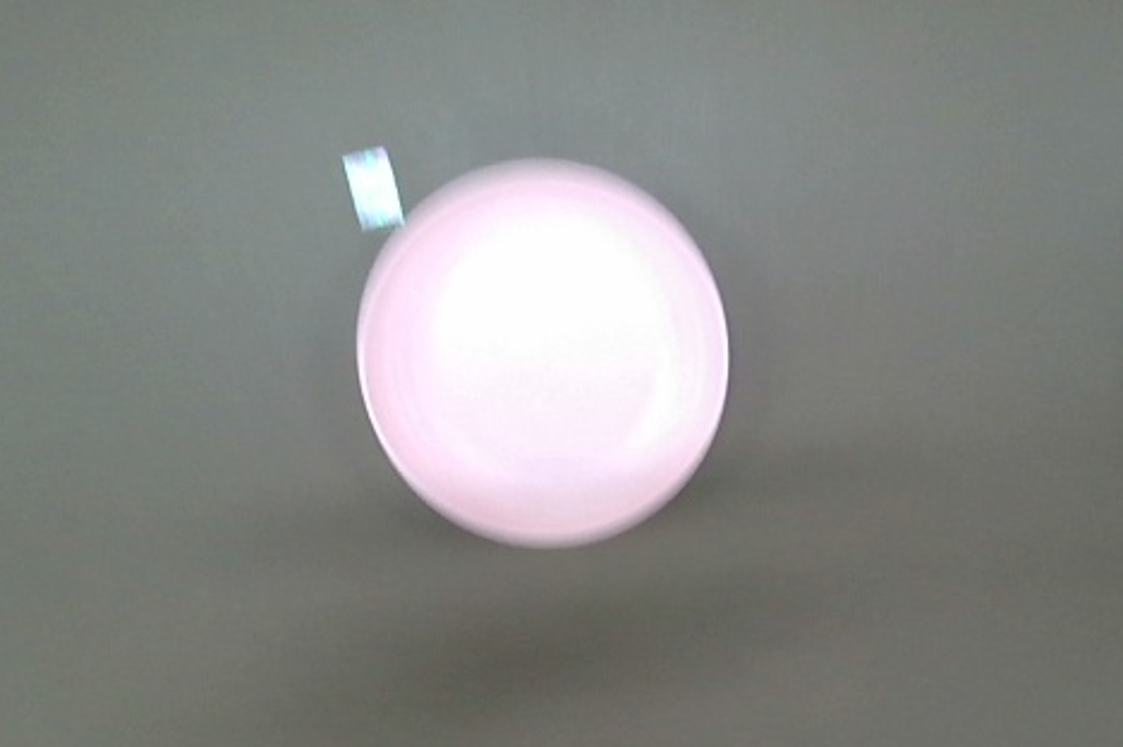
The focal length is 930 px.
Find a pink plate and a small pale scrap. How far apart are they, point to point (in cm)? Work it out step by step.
Pink plate: pixel (547, 343), depth ≈ 50.7 cm
Small pale scrap: pixel (369, 175), depth ≈ 49.1 cm
Difference in the image plane ≈ 12.7 cm
Depth difference = 50.7 − 49.1 = 1.6 cm
Distance = √(difference in the image plane² + depth difference²) = √(12.7² + 1.6²) = 12.8 cm
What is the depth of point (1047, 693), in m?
0.591
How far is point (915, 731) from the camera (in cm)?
58.9
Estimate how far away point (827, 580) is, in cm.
56.2
